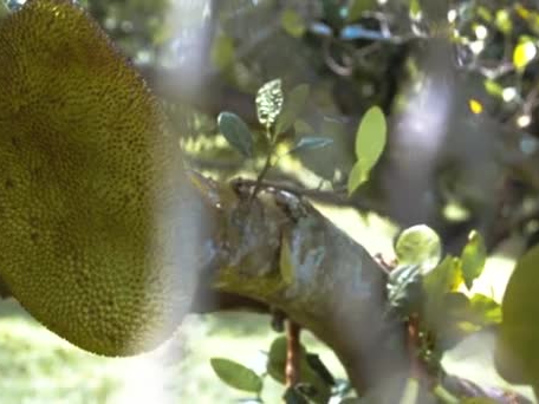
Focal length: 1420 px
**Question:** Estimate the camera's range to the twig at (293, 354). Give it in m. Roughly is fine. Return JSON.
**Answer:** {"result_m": 2.5}

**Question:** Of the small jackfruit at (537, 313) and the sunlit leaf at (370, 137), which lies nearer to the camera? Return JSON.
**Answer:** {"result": "sunlit leaf"}

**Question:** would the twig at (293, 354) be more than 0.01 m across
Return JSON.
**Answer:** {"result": true}

